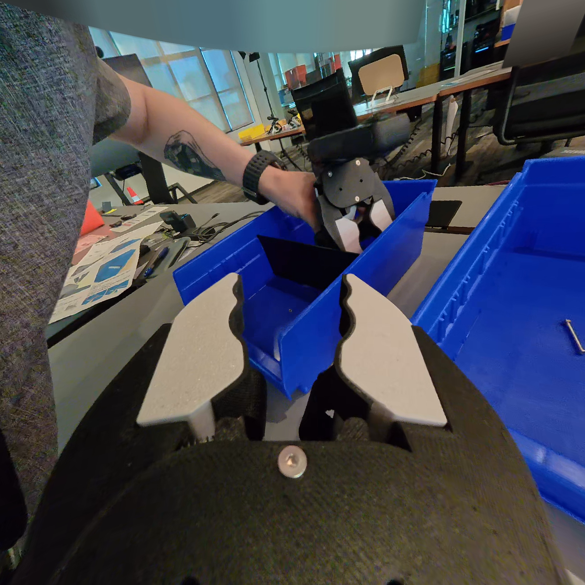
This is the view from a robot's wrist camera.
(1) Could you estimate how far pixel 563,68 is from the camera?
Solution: 123.6 cm
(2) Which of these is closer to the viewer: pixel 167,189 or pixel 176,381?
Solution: pixel 176,381
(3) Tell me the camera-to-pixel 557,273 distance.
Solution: 26.6 cm
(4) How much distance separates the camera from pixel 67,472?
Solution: 5.1 cm
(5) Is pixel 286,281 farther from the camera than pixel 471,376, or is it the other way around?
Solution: pixel 286,281
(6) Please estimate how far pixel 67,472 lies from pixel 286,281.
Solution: 35.3 cm
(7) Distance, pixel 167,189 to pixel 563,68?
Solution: 252.4 cm
